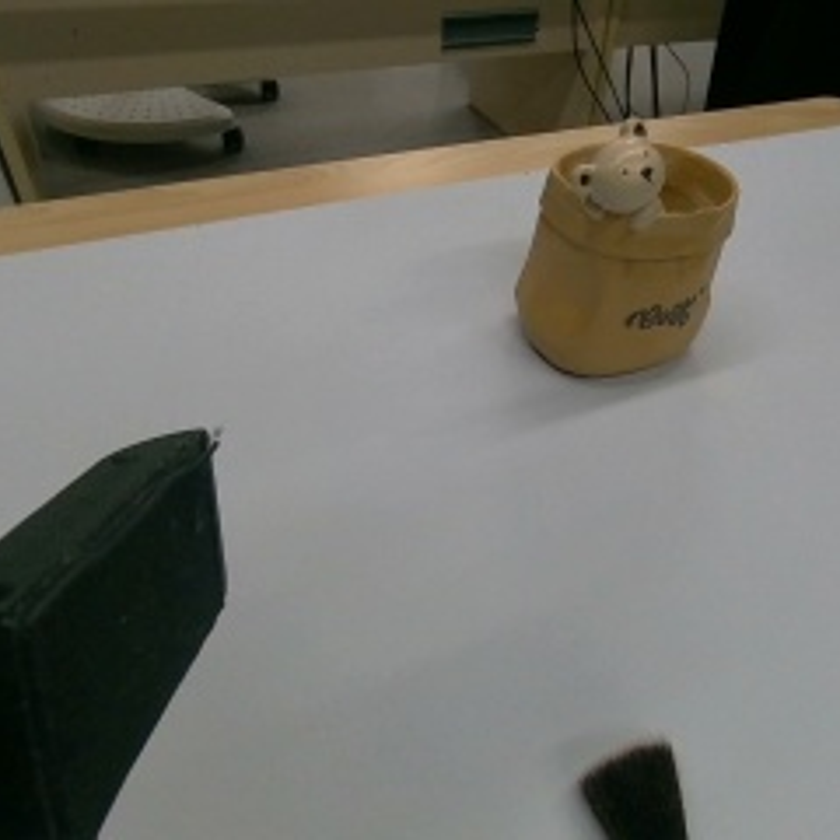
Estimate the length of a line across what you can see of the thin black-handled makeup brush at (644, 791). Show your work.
Real span ≈ 2.6 cm
Endpoints: (582, 791), (680, 791)
Span in pixels = 680 − 582 = 98 px
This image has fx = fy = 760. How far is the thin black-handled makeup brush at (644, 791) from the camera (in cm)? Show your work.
Depth = focal length × real span / span in pixels = 760 × 2.6 / 98 = 20.2 cm
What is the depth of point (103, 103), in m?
1.722
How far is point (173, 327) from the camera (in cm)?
33.9
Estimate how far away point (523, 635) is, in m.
0.235
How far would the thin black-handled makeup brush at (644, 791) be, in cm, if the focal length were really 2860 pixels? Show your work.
Depth = focal length × real span / span in pixels = 2860 × 2.6 / 98 = 75.9 cm
